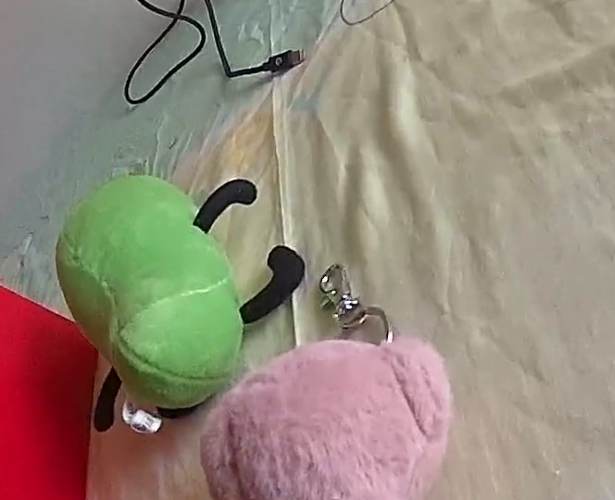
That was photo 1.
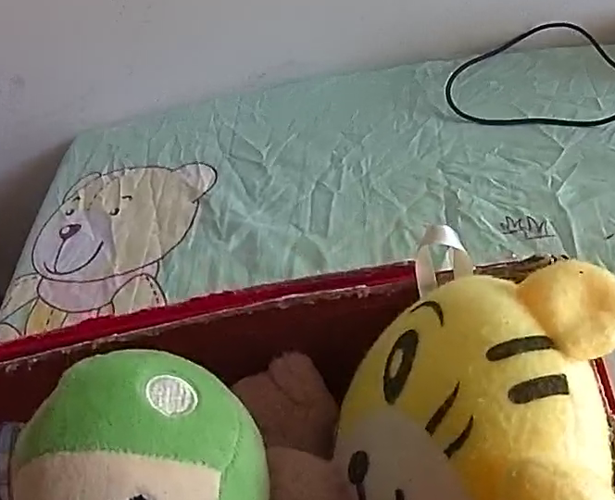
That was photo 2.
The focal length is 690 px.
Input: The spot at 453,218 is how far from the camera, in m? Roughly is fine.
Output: 0.43
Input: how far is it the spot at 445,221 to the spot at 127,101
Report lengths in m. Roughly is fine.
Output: 0.33
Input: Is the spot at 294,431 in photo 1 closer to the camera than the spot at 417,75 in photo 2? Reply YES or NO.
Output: YES
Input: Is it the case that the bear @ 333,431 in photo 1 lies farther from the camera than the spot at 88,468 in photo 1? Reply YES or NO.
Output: NO
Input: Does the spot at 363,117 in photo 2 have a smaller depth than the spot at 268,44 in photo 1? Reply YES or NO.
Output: NO
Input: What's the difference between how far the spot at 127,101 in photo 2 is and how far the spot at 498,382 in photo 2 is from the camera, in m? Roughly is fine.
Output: 0.45
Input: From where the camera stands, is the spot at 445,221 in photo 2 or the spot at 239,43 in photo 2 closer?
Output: spot at 445,221 in photo 2
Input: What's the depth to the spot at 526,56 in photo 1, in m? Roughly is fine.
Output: 0.24
